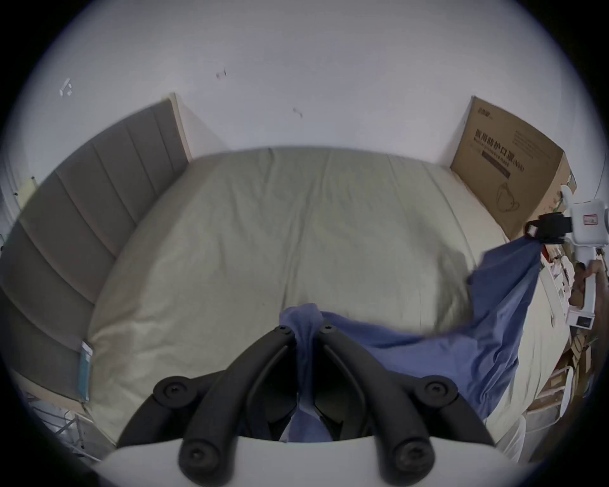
In this image, the depth of pixel (223, 264) is roughly 357 millimeters.
Along the camera's viewing axis, pixel (386, 161) is 715 millimeters out.
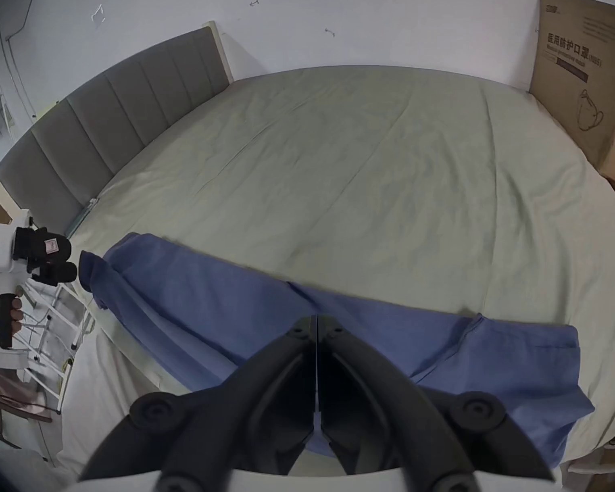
In this image, the depth of pixel (343, 203) is roughly 310 millimeters.
Along the camera's viewing axis, pixel (177, 290) is 254 millimeters out.
